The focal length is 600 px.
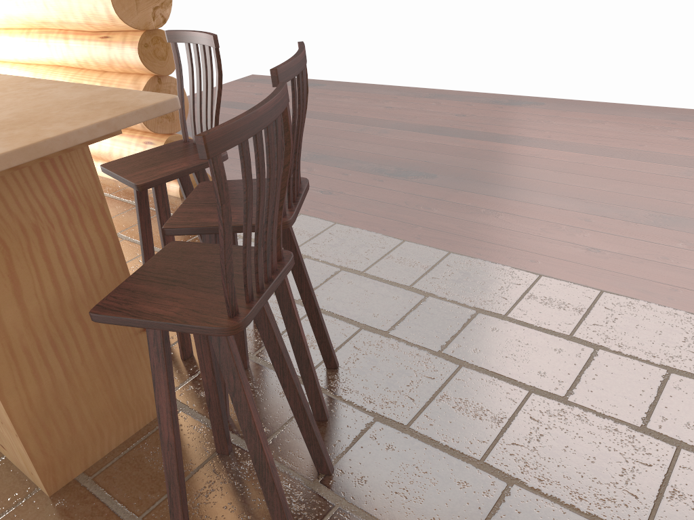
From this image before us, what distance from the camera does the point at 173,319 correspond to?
56.9 inches

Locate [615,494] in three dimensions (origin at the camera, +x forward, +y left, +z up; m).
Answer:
(1.88, -0.84, -0.74)

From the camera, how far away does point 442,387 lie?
2387mm

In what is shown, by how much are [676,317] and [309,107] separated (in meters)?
4.51

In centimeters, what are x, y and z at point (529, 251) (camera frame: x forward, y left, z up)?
(324, -99, 5)

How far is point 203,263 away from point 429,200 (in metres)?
2.49

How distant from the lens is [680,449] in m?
2.01

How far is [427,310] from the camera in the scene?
113 inches

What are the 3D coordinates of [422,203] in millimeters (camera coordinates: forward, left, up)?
(3923, -493, 369)

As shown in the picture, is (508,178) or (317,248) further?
(508,178)

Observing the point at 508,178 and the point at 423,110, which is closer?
the point at 508,178

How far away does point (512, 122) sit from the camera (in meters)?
5.19

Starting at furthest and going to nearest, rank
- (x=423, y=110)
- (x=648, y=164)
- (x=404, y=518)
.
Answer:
(x=423, y=110)
(x=648, y=164)
(x=404, y=518)

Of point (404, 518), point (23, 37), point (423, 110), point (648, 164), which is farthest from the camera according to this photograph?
point (423, 110)

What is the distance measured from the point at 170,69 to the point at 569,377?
3.20m

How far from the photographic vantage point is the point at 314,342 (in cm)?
273

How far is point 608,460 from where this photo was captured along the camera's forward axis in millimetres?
2000

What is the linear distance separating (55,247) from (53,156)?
342 millimetres

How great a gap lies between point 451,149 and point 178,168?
9.27 feet

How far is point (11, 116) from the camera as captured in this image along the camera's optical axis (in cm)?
172

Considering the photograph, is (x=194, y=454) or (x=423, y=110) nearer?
(x=194, y=454)

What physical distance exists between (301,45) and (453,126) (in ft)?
11.6

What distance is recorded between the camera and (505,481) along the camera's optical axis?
197 cm
